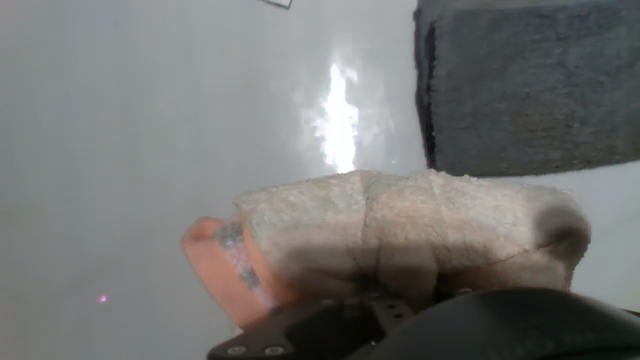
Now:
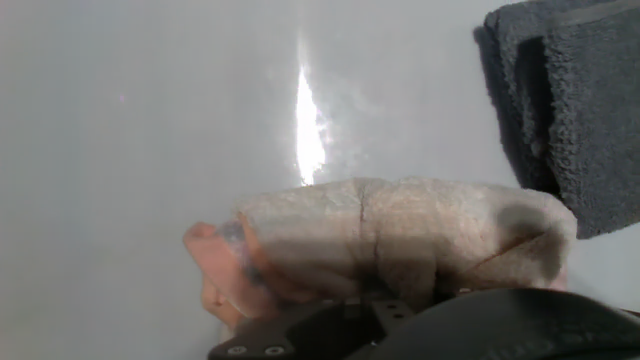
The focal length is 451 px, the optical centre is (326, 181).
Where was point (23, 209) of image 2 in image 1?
[104, 193]
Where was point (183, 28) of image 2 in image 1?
[213, 59]
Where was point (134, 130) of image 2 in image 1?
[180, 134]
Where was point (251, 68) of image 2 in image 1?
[263, 86]
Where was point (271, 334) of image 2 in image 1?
on the gripper
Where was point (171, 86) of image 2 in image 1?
[205, 102]
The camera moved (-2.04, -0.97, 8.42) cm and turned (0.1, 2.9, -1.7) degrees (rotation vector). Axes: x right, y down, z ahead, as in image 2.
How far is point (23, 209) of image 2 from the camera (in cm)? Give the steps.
Same point in image 1: (104, 193)
Lens distortion: small
Without the rotation = (104, 193) rotated by (-0.1, -2.9, 1.7) degrees = (75, 187)
Disparity in x = 75 - 23 = 52 px
Pixels from centre = 75 - 326 = -251 px
Depth = (focal length × move right - pixels from centre × move ahead) / disparity = (451 × (-2.04) - (-251) × 8.42) / 52 = (-920.04 - (-2113.42)) / 52 = 1193.38 / 52 = 22.9 cm
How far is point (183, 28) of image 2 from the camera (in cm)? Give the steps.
Same point in image 1: (213, 59)
Lens distortion: small
Without the rotation = (213, 59) rotated by (-0.1, -2.9, 1.7) degrees = (192, 54)
Disparity in y = 54 - 28 = 26 px
Pixels from centre = 54 - 181 = -127 px
Depth = (focal length × move down - pixels from centre × move ahead) / disparity = (451 × (-0.97) - (-127) × 8.42) / 26 = (-437.47 - (-1069.34)) / 26 = 631.87 / 26 = 24.3 cm
